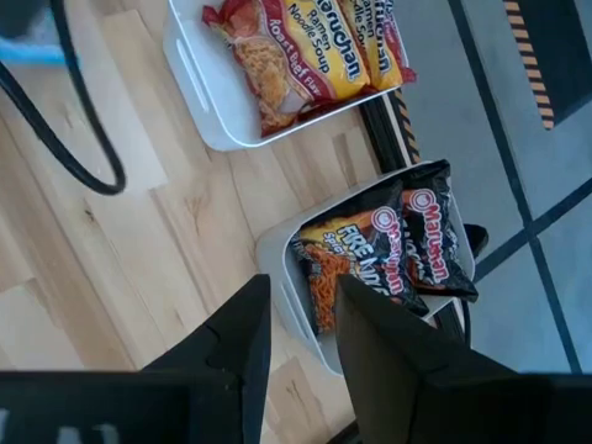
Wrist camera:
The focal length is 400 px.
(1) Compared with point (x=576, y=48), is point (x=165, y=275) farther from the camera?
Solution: No.
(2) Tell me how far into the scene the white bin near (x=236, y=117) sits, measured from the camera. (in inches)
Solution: 14.9 in.
